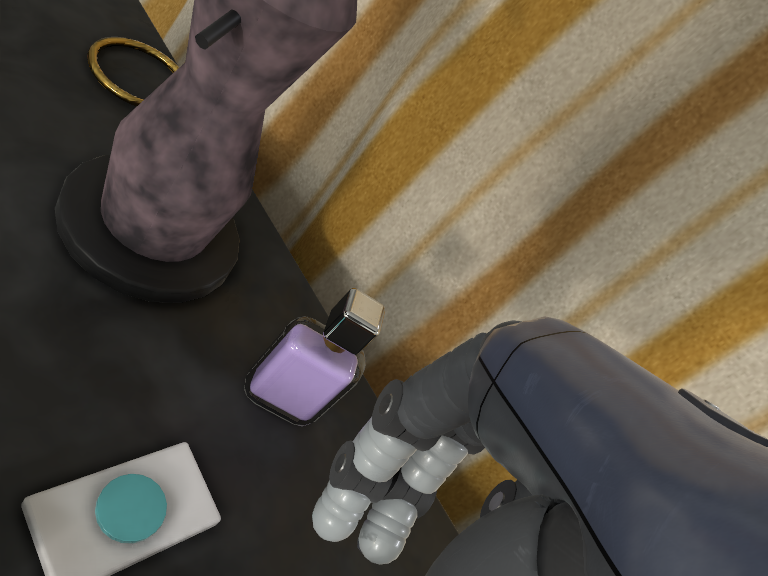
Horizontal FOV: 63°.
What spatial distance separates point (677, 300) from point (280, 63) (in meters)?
0.25

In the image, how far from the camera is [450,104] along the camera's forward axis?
41.1cm

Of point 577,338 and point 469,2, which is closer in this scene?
point 577,338

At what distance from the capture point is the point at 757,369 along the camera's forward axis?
0.33 metres

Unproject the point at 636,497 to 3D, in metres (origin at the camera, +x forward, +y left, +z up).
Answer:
(0.082, -0.033, -0.027)

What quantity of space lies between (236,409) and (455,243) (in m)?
0.18

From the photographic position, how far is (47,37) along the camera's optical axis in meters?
0.40

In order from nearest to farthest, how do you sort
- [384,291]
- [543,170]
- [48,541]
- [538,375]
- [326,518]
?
[538,375] < [326,518] < [48,541] < [543,170] < [384,291]

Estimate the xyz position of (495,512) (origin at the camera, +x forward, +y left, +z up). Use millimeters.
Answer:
(102, -18, -36)

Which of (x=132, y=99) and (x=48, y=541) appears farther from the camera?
(x=132, y=99)

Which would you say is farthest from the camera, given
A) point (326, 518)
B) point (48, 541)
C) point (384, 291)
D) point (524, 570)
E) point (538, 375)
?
point (384, 291)

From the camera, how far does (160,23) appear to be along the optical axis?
0.61 meters

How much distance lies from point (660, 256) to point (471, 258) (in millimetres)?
117

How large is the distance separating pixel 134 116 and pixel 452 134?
0.20 m

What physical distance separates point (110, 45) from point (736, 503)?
46.6 centimetres

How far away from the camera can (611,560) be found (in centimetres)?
7.9

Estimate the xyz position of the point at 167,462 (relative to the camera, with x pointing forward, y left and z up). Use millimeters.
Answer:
(279, 96, -78)

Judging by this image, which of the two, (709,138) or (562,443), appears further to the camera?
(709,138)

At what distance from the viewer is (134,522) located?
254 mm

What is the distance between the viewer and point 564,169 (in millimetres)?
396

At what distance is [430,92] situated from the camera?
421 mm

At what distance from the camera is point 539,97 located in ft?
1.27

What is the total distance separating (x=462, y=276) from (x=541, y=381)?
31.6 centimetres
